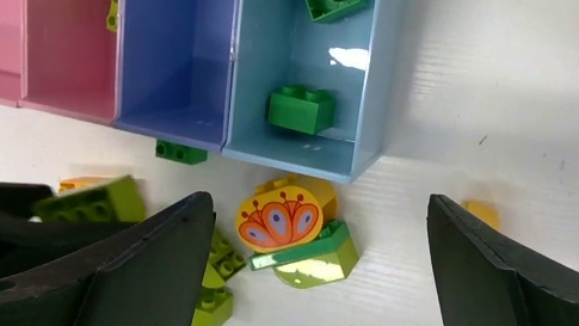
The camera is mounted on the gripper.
Input: Let me know the length of the green brick at 300,109.
(a) 41 mm
(b) 29 mm
Output: a
Input: Depth of the green brick at 300,109 from the viewer?
(a) 280 mm
(b) 425 mm
Output: a
Input: In this image, is the green brick at 300,109 narrower than 40 mm?
(a) Yes
(b) No
Output: a
